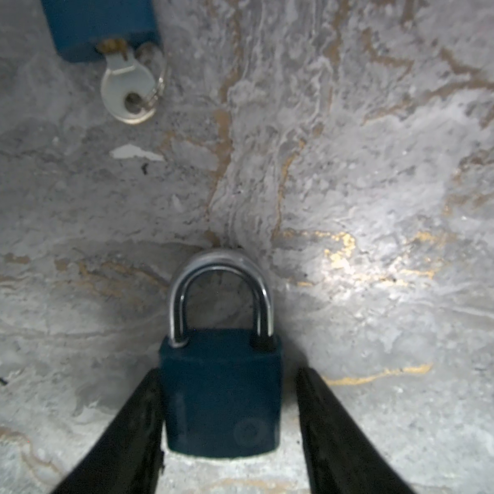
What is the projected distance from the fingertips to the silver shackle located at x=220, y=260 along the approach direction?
~0.8 cm.
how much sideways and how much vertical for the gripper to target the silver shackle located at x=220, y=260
0.3 cm left; 4.4 cm up.
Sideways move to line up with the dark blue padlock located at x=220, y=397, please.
0.3 cm left.
